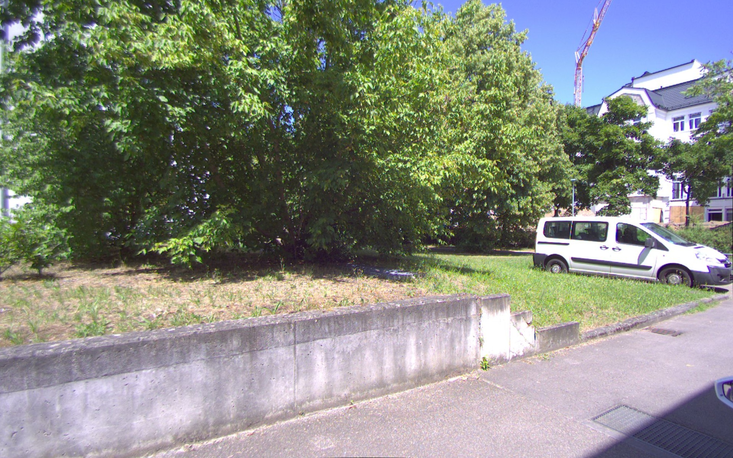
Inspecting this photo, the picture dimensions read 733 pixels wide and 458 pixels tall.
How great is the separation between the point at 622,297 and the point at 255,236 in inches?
281

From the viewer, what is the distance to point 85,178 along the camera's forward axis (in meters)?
6.15

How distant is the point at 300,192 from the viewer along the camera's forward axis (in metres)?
5.81

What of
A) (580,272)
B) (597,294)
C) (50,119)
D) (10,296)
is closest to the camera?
(10,296)

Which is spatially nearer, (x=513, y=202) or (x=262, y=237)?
(x=262, y=237)

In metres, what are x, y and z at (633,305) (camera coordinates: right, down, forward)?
(4.81, 1.30, 6.83)

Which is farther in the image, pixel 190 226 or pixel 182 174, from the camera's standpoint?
pixel 182 174

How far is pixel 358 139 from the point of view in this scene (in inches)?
232

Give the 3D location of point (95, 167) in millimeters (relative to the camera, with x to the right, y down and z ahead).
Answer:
(-4222, -953, 5790)

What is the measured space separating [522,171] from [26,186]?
61.0 feet

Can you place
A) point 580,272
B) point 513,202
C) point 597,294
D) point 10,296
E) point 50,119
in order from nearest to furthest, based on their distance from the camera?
point 10,296, point 50,119, point 597,294, point 580,272, point 513,202

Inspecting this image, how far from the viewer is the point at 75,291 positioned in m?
3.82

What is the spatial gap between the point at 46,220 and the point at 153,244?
158 cm

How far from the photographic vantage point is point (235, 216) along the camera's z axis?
5.72 metres

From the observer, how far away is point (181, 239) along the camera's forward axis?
15.9ft

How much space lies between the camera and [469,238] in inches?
829

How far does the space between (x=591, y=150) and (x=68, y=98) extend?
31.0 meters

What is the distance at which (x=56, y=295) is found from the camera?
365 centimetres

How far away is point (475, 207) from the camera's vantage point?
18959 millimetres

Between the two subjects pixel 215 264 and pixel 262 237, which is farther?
pixel 262 237

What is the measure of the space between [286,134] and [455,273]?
13.2ft

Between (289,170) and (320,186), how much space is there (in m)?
1.42

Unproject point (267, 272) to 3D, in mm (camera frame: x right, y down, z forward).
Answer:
(-1545, 592, 5726)
